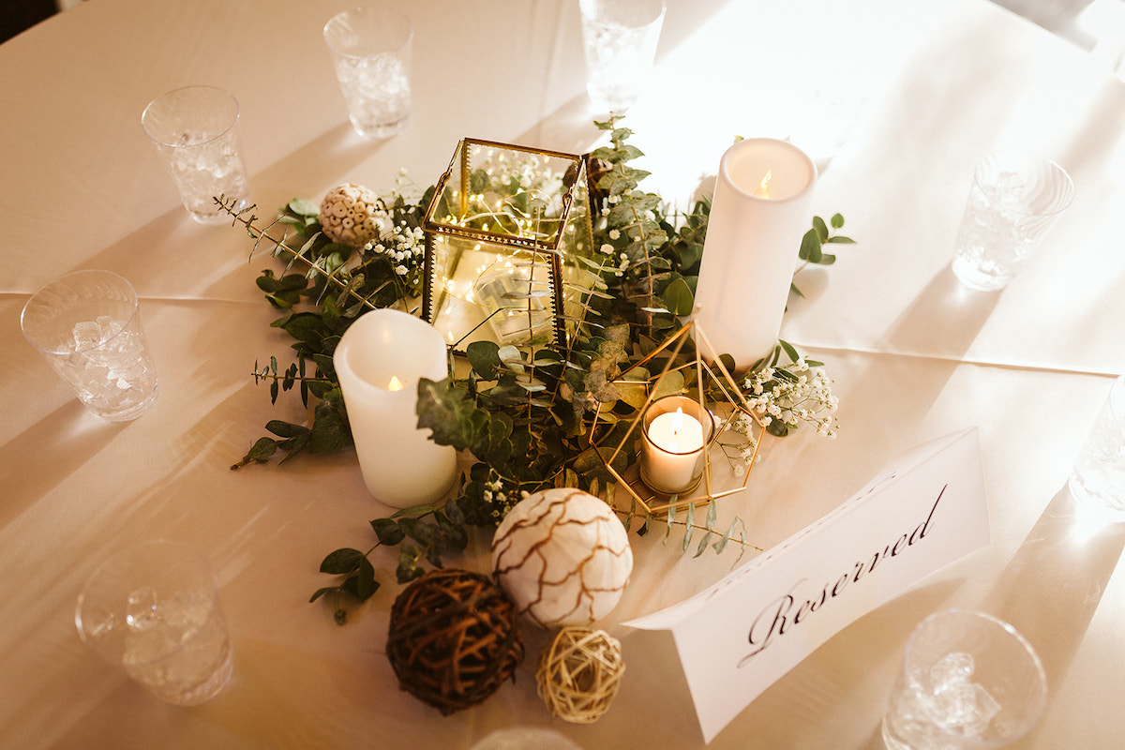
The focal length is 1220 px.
**Question:** When you look at this picture and think about how far things are from the camera, which would you say is nearer, the gold geometric lantern at (510, 247) or the twine wrapped ball at (454, 638)?
**Answer:** Measured from the camera, the closer of the gold geometric lantern at (510, 247) and the twine wrapped ball at (454, 638) is the twine wrapped ball.

**Question:** Depth to the greenery garland, please. A rough figure will do.
**Answer:** The camera sees the greenery garland at a depth of 90 cm.

**Question:** How far does the camera sit from the tall white pillar candle at (752, 247)? A rough figure will do.
**Answer:** From the lens, the tall white pillar candle at (752, 247) is about 87 cm away.

**Question:** What's the camera depth reading for the clear drinking glass at (158, 621)? A rough figure will do.
**Answer:** The camera is separated from the clear drinking glass at (158, 621) by 80 cm.

**Question:** Depth check: which is nearer the camera, the spot at (896, 34) or the spot at (142, 484)?
**Answer:** From the camera's viewpoint, the closer of the spot at (896, 34) and the spot at (142, 484) is the spot at (142, 484).

**Question:** If you measured from the camera, would the spot at (579, 416) or the spot at (481, 620) be closer?
**Answer:** The nearer to the camera, of the spot at (579, 416) and the spot at (481, 620), is the spot at (481, 620).

